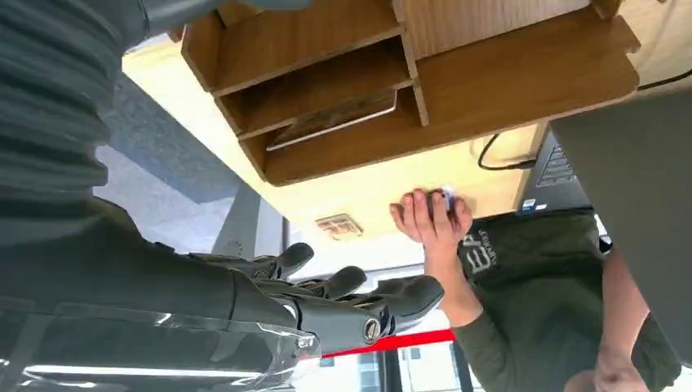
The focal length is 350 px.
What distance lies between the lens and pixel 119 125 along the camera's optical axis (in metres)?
1.455

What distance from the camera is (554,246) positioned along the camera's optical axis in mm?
717

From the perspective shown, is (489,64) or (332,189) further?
(332,189)

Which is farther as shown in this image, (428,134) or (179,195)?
(179,195)

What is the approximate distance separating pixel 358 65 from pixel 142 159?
1778mm

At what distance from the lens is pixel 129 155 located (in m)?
1.637

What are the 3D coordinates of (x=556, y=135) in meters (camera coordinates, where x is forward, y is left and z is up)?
(0.372, -0.224, 0.067)

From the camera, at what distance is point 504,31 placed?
0.640 feet

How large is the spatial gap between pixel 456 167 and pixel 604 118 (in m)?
0.165

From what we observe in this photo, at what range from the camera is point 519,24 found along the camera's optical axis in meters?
0.192

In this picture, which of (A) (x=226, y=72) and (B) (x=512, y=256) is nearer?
(A) (x=226, y=72)

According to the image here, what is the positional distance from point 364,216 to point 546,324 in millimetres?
426

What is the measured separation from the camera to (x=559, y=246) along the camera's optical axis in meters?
0.715

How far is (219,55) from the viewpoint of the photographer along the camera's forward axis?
0.629ft

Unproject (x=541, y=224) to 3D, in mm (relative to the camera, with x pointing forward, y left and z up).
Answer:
(735, -408, -55)

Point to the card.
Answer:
[333, 118]

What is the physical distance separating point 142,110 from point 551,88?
60.87 inches

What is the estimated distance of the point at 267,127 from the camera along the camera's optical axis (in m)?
0.191
